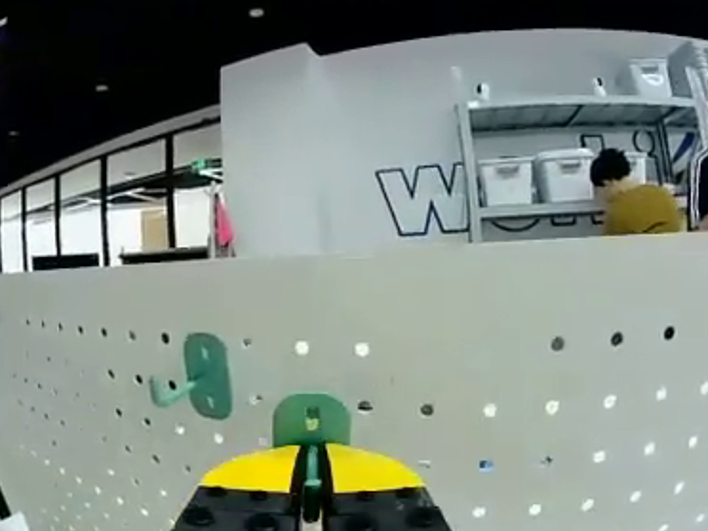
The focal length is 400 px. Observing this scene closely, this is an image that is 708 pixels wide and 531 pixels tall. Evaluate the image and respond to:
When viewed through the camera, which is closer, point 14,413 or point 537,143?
point 14,413

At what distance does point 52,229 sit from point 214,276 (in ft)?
16.66

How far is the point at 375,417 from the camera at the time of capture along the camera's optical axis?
160 millimetres

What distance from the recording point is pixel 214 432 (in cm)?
18.3

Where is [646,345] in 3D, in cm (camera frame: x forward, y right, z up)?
(12.9, 11.9, -3.2)

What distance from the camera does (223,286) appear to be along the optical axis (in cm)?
17.5

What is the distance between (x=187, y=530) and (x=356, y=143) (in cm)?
272.7

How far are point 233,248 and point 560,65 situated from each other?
2.68m

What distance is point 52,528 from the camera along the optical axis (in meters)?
0.26

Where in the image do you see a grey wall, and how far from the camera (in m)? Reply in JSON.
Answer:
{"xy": [337, 155], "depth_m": 2.672}

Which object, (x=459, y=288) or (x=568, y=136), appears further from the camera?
(x=568, y=136)

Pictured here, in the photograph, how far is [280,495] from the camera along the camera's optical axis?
0.08 meters

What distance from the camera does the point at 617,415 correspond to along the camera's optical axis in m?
0.13

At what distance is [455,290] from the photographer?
0.15 m

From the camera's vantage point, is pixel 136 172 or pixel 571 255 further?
pixel 136 172

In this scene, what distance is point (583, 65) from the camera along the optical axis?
7.255 feet

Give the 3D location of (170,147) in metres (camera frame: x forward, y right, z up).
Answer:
(3.397, -1.712, 1.122)

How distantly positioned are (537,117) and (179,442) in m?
2.40
